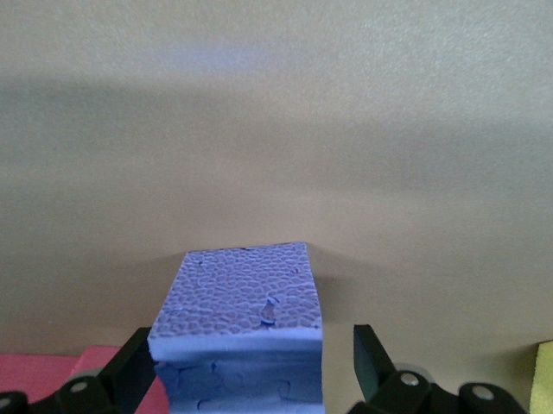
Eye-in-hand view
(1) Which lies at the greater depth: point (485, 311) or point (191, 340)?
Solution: point (485, 311)
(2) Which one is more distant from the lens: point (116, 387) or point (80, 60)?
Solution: point (80, 60)
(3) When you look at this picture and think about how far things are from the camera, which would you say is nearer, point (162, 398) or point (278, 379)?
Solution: point (278, 379)
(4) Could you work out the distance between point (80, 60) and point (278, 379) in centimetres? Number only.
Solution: 15
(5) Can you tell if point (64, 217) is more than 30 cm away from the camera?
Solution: No.
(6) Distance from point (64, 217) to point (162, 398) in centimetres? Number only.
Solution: 10
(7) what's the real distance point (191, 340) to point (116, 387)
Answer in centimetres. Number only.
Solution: 3
